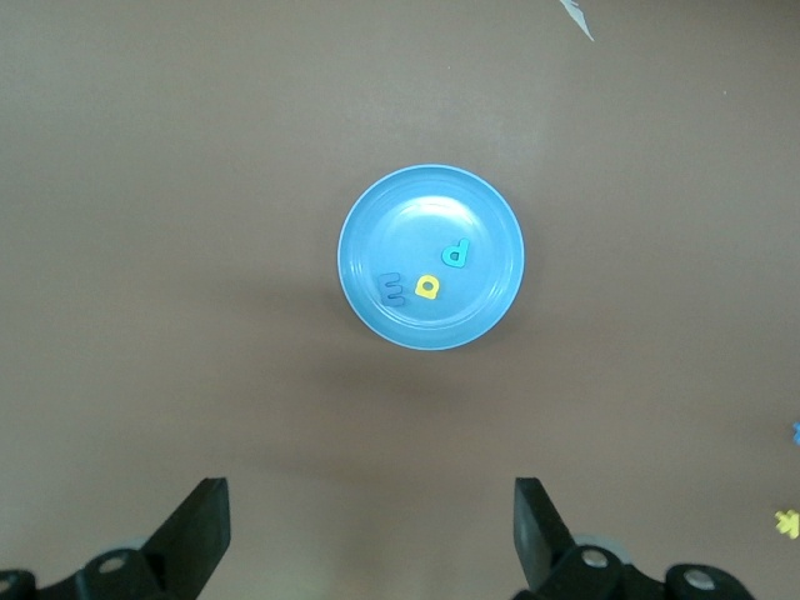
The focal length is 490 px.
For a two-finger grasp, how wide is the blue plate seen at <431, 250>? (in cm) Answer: about 19.6 centimeters
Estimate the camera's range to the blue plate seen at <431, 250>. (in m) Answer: about 0.529 meters
